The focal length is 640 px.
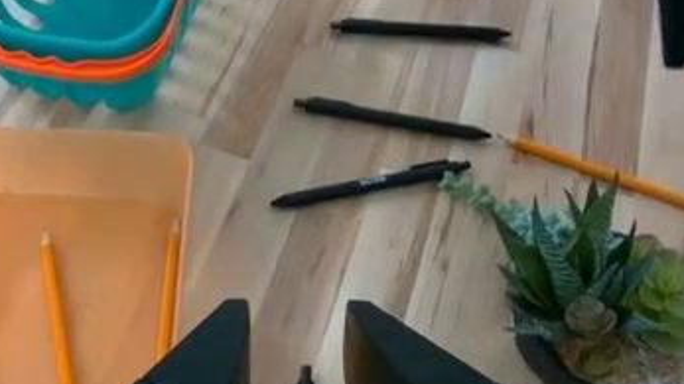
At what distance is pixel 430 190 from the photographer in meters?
0.46

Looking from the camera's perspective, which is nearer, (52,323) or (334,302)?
(52,323)

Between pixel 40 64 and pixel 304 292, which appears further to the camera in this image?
pixel 304 292

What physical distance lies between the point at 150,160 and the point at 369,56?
0.21m

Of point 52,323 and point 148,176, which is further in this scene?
point 148,176

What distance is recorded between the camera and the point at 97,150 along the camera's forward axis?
1.226 ft

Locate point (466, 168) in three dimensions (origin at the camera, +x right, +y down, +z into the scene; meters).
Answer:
(0.085, -0.016, 0.470)

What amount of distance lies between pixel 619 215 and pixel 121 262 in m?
0.34

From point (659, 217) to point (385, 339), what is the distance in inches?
17.56

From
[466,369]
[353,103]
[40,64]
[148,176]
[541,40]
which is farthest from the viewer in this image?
[541,40]

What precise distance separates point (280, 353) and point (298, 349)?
0.037 feet

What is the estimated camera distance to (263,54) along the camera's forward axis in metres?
0.50

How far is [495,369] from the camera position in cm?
40.7

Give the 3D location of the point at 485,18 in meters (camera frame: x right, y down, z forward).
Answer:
(0.115, -0.142, 0.553)

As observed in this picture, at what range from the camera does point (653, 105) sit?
0.53 metres

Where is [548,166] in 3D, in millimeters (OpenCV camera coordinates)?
(146, -18, 488)

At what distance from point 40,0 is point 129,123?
0.14m

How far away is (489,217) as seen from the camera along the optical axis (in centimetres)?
45.9

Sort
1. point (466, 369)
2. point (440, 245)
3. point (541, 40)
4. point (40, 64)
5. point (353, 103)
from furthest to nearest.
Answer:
point (541, 40)
point (353, 103)
point (440, 245)
point (40, 64)
point (466, 369)

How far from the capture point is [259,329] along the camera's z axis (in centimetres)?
39.3

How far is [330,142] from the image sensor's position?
18.40 inches

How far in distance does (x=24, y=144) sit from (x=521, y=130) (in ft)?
1.15

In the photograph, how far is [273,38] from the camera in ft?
1.67
